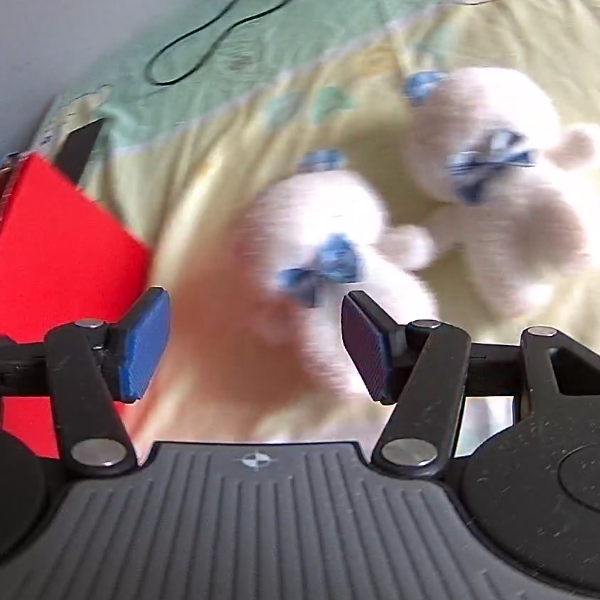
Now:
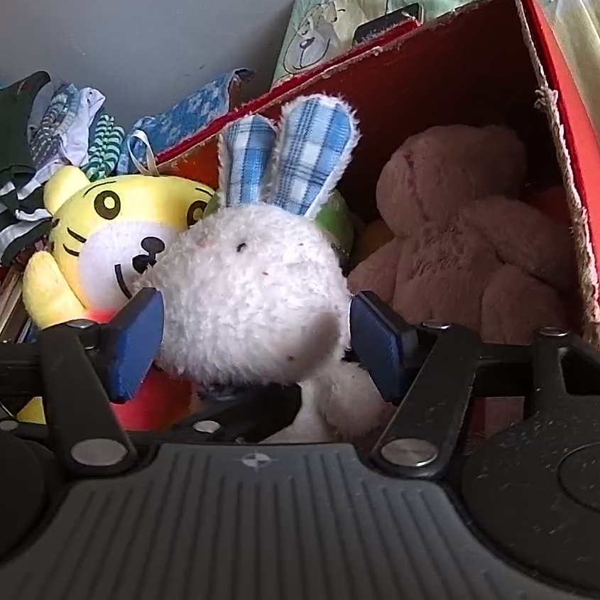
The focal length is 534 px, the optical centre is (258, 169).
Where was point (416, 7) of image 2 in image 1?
[101, 122]
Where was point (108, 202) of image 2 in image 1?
out of view
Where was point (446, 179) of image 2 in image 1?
out of view
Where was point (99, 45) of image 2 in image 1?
out of view
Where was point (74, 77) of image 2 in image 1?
out of view
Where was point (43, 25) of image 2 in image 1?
out of view
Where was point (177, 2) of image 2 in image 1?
out of view
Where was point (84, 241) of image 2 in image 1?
out of view
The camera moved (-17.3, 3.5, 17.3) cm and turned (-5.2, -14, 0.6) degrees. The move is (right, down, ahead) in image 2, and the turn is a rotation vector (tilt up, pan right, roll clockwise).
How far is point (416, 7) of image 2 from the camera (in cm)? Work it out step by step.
In image 1: (101, 122)
Lens distortion: too large to triangulate
Depth ≈ 44.1 cm
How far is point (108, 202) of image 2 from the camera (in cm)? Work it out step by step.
In image 1: out of view, so can't triangulate
Depth ≈ 28.9 cm
